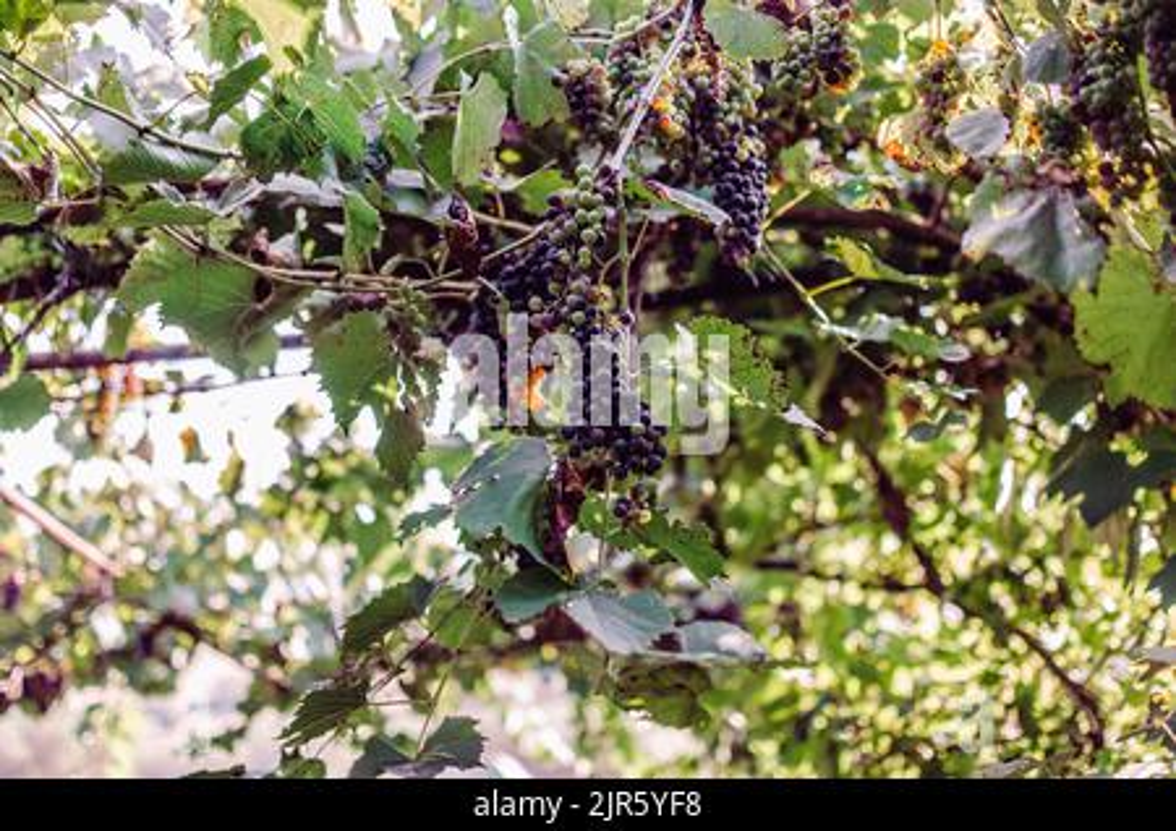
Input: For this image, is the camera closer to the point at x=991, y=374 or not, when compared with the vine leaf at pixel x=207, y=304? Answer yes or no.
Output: No.
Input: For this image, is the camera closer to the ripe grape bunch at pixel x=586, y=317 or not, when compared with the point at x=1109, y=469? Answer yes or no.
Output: Yes.
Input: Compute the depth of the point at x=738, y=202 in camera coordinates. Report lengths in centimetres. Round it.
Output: The depth is 133 centimetres.
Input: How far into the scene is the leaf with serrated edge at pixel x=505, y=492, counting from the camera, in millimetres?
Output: Maybe 1241 millimetres.
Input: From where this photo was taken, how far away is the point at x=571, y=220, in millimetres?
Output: 1237 millimetres.
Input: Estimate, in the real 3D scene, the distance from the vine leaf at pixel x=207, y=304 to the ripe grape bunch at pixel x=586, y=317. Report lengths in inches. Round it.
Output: I'd say 15 inches.
